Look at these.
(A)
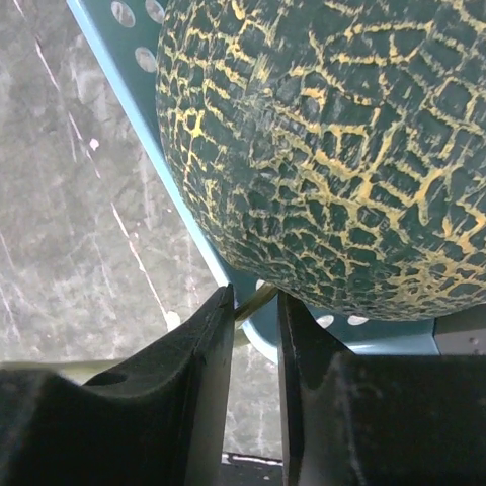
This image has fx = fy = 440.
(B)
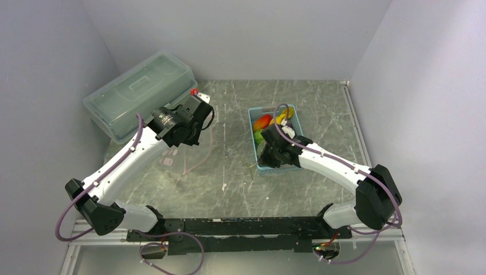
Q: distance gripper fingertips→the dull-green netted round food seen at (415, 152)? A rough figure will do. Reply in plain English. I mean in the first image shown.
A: The straight-line distance between the gripper tips and the dull-green netted round food seen at (415, 152) is 90 mm.
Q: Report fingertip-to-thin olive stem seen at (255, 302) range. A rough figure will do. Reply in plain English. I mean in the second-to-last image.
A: The gap from the gripper tips to the thin olive stem seen at (255, 302) is around 8 mm.
